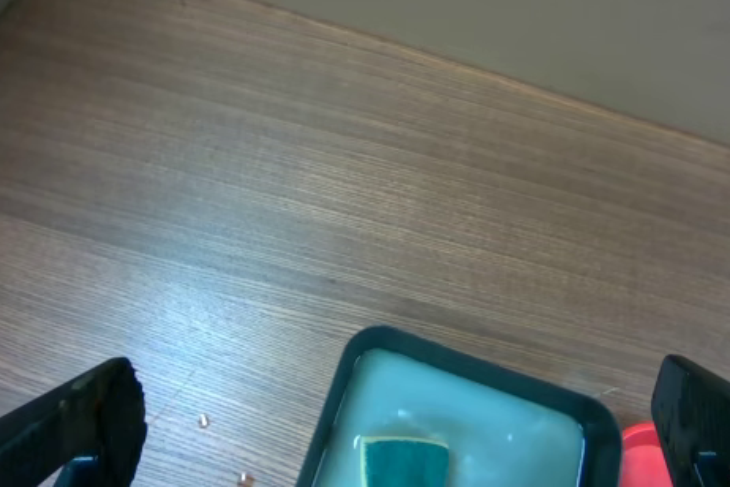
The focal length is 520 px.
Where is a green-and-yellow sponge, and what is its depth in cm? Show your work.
Position in the image: (403, 462)
Opposite edges: (361, 461), (447, 461)
Apparent span = 447 − 361 = 86 px
Physical span ≈ 5.4 cm
Depth = focal length × physical span ÷ apparent span = 520 × 5.4 ÷ 86 = 32.7 cm
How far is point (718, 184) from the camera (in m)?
0.46
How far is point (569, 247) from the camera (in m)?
0.42
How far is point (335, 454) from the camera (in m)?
0.34
